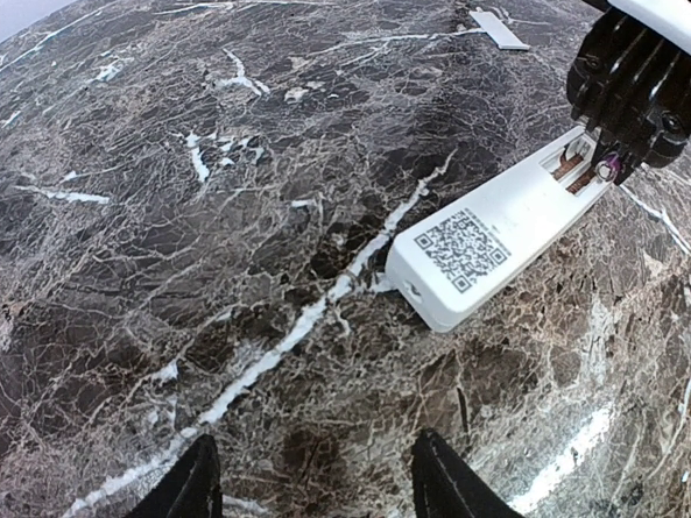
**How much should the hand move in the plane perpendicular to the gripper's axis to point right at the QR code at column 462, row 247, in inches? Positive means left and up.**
(-2.1, 1.1)

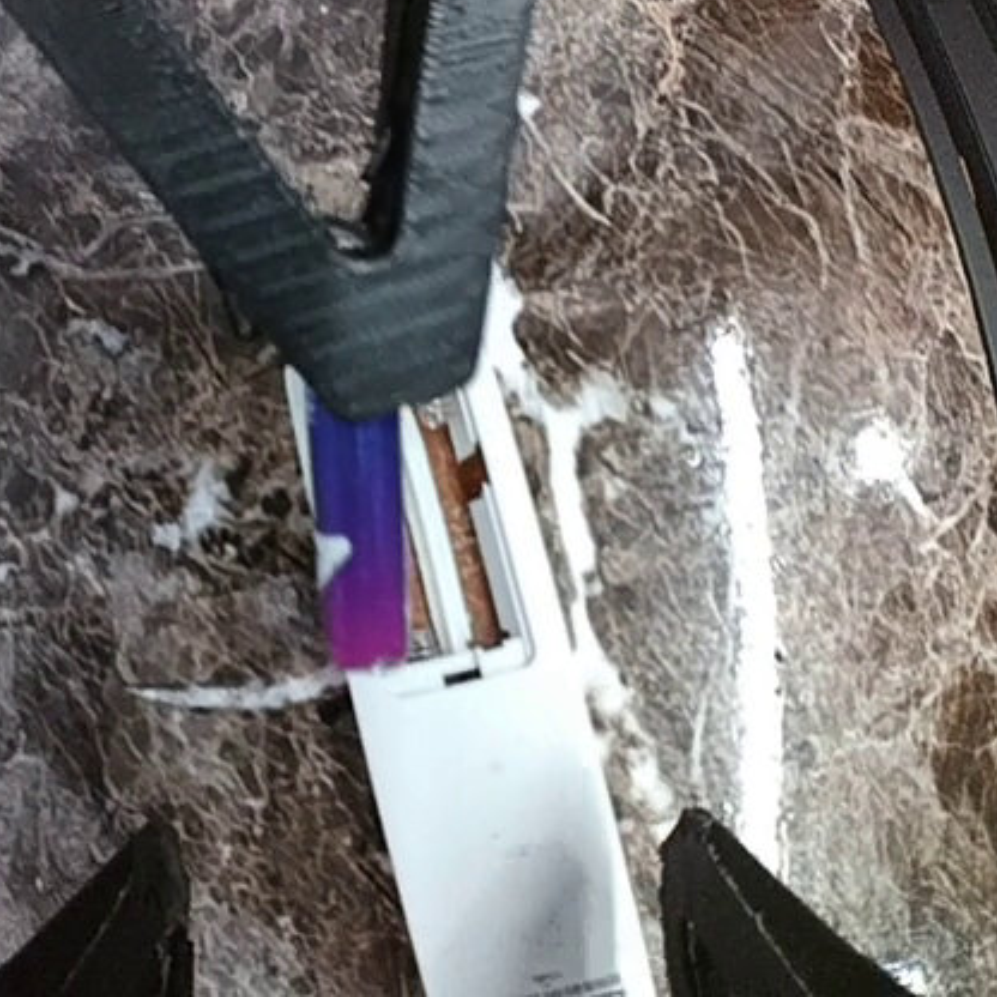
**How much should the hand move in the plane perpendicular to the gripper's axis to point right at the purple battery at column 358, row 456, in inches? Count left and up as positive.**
(0.3, 2.0)

